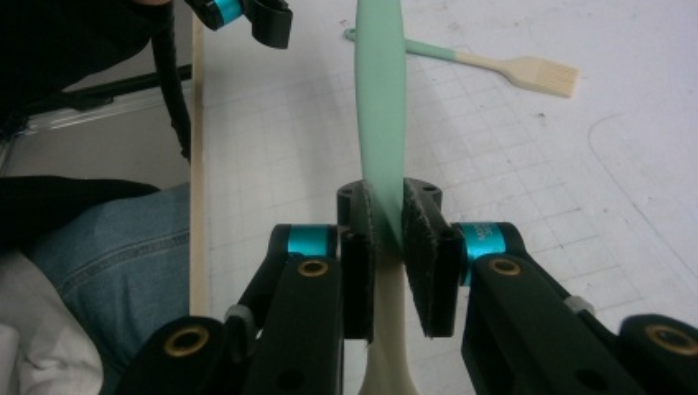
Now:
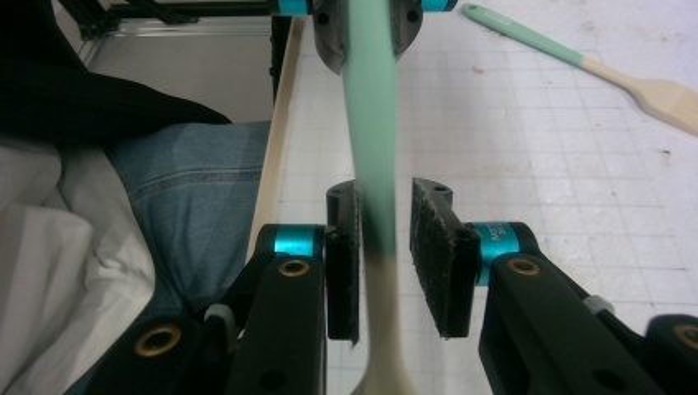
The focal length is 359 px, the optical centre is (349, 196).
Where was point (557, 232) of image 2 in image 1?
[470, 207]
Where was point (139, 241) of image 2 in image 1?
[76, 331]
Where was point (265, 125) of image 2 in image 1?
[186, 186]
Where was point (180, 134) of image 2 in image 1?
[100, 215]
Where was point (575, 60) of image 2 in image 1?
[450, 56]
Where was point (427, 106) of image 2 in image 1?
[331, 125]
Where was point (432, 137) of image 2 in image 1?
[341, 152]
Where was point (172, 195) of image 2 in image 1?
[105, 275]
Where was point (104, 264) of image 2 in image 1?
[39, 366]
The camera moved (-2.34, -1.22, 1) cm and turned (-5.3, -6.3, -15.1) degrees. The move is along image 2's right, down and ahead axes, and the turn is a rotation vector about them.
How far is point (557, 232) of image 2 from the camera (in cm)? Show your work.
In image 1: (470, 207)
Lens distortion: small
Without the rotation = (470, 207) rotated by (5.3, 6.3, 15.1) degrees = (512, 212)
Disparity in x = 512 - 557 = -45 px
Pixels from centre = 512 - 349 = 163 px
Depth = (focal length * move right - pixels from centre * move ahead) / disparity = (359 * (-2.34) - 163 * 1) / (-45) = (-840.06 - 163) / (-45) = -1003.06 / (-45) = 22.3 cm
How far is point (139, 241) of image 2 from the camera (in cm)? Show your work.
In image 1: (76, 331)
Lens distortion: small
Without the rotation = (76, 331) rotated by (5.3, 6.3, 15.1) degrees = (119, 223)
Disparity in x = 119 - 139 = -20 px
Pixels from centre = 119 - 349 = -230 px
Depth = (focal length * move right - pixels from centre * move ahead) / disparity = (359 * (-2.34) - (-230) * 1) / (-20) = (-840.06 - (-230)) / (-20) = -610.06 / (-20) = 30.5 cm
